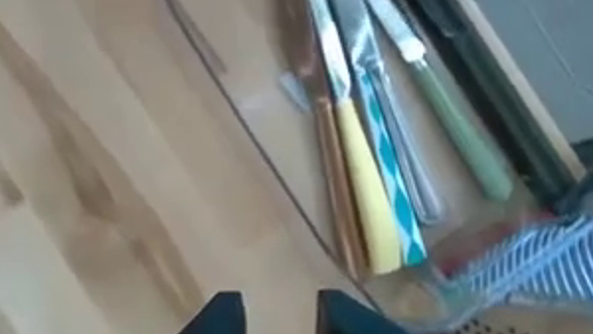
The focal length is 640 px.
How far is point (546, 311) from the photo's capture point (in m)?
0.294

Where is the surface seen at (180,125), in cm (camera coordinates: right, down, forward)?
(-7.1, -2.5, 39.1)

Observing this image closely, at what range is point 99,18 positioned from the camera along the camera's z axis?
39.0 cm

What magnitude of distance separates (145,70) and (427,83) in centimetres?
17.9

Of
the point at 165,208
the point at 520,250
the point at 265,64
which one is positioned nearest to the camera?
the point at 520,250

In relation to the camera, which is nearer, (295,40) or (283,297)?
(283,297)

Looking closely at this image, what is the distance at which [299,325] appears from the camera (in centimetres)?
38.8

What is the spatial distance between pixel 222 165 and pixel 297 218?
0.186 ft

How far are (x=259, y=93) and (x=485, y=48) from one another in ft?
0.482

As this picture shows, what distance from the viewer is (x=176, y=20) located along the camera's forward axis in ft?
1.318

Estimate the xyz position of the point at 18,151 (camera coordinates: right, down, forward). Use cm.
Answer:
(-16.3, -1.0, 36.5)

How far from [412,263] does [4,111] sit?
0.260 m

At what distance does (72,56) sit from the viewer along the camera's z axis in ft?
1.254

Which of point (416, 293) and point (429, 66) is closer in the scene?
point (416, 293)

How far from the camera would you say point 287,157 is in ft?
1.326

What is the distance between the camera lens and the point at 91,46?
1.267ft

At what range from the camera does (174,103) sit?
393 millimetres
